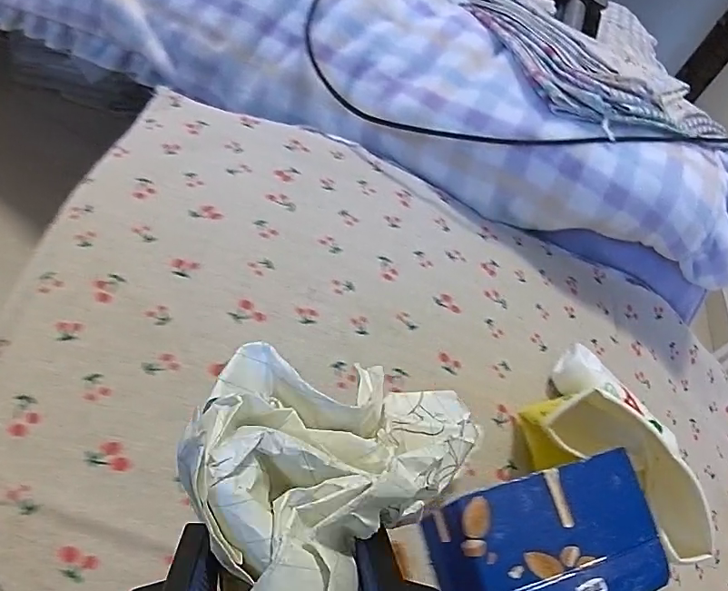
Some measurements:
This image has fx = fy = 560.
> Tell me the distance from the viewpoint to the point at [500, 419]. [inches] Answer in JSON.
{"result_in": 12}
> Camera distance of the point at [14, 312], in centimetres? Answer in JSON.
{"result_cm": 22}
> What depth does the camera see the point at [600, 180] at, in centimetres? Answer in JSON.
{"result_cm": 38}
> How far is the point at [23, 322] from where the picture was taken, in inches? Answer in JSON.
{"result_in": 9}
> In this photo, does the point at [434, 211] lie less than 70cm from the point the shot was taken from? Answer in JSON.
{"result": true}
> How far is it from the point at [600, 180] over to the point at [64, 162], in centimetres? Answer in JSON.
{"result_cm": 71}
